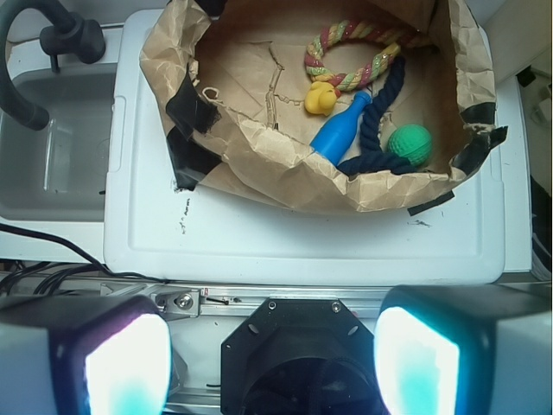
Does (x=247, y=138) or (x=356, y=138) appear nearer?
(x=247, y=138)

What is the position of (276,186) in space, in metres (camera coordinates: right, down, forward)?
(0.009, -0.016, 0.185)

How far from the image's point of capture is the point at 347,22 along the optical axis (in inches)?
11.25

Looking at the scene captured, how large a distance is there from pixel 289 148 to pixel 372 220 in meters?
0.16

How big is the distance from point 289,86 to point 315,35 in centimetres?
6.5

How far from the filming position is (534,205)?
0.29 meters

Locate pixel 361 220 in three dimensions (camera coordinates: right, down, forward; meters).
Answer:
(0.099, 0.008, 0.284)

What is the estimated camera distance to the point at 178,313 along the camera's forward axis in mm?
280

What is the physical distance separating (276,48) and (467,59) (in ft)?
0.62

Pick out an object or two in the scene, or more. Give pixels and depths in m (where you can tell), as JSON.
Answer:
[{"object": "duck", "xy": [321, 98], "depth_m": 0.276}, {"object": "white counter", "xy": [284, 239]}]

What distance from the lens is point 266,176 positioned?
18.2 cm

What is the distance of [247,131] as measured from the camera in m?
0.17

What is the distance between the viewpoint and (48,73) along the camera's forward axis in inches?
12.74

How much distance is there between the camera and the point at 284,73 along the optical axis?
0.984ft

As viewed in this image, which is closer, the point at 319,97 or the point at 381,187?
the point at 381,187

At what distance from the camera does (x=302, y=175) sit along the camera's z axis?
6.80 inches

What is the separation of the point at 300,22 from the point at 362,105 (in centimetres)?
11.9
